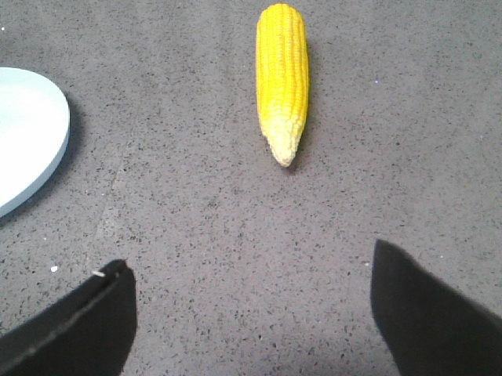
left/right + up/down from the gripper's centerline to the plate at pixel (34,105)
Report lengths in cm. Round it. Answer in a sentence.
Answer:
Lining the jaws up with the plate requires a translation of 21 centimetres left and 1 centimetre up.
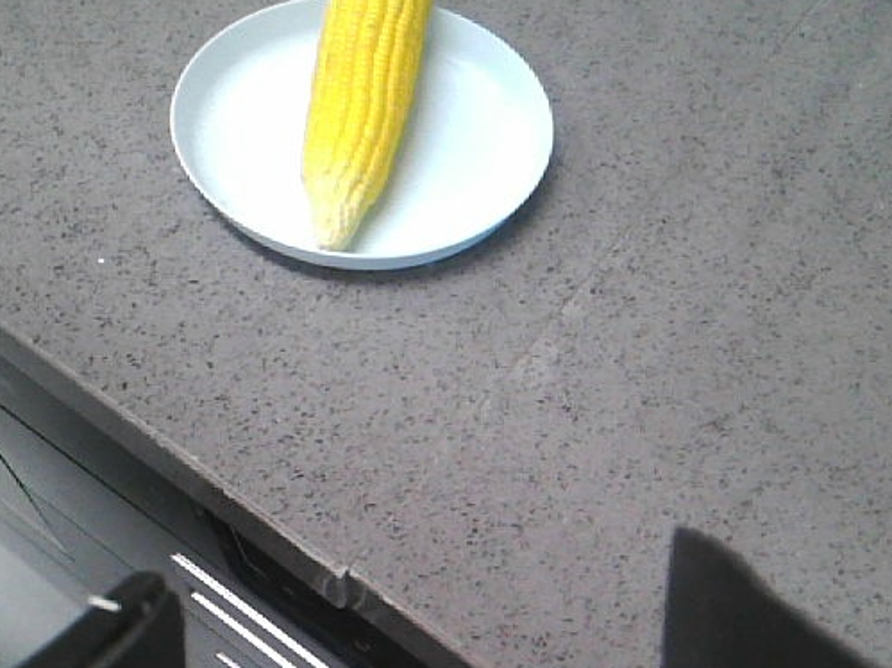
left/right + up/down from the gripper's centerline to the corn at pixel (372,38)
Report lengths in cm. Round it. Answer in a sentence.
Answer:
Lining the jaws up with the corn requires a translation of 2 centimetres left and 8 centimetres up.
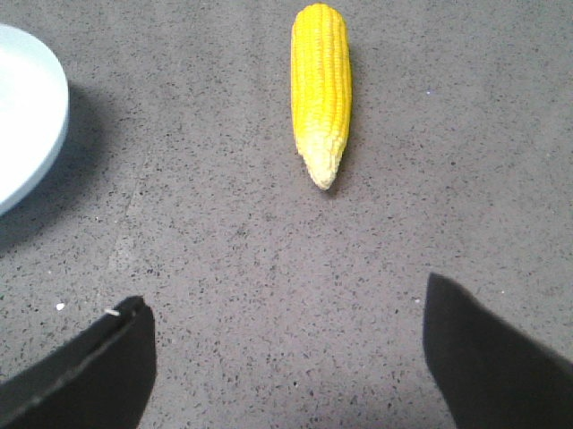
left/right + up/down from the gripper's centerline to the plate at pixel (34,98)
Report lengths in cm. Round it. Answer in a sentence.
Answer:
Lining the jaws up with the plate requires a translation of 21 centimetres left and 2 centimetres up.
